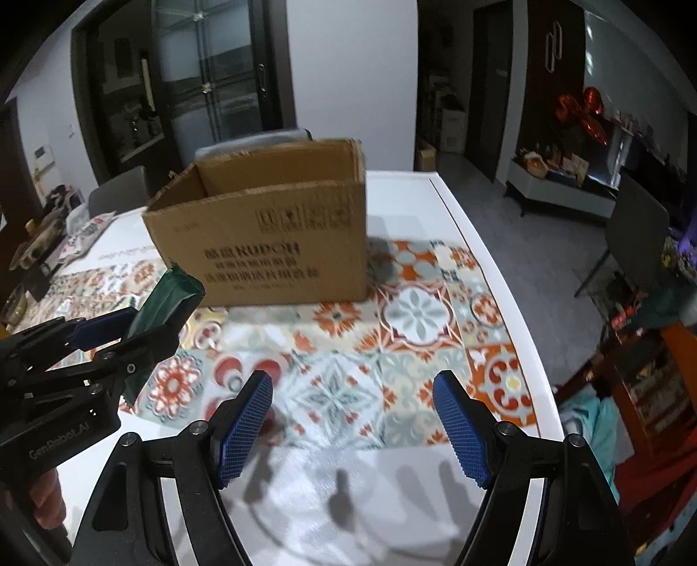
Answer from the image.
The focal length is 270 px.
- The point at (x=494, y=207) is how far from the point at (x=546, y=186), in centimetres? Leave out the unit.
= 51.6
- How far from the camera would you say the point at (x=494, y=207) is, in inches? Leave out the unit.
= 75.9
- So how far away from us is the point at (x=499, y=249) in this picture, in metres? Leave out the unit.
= 1.538
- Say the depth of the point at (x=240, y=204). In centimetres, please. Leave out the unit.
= 20.5
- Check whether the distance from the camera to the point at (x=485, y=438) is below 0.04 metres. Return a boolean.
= false
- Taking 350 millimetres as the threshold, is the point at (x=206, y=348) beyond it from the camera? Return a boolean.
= false
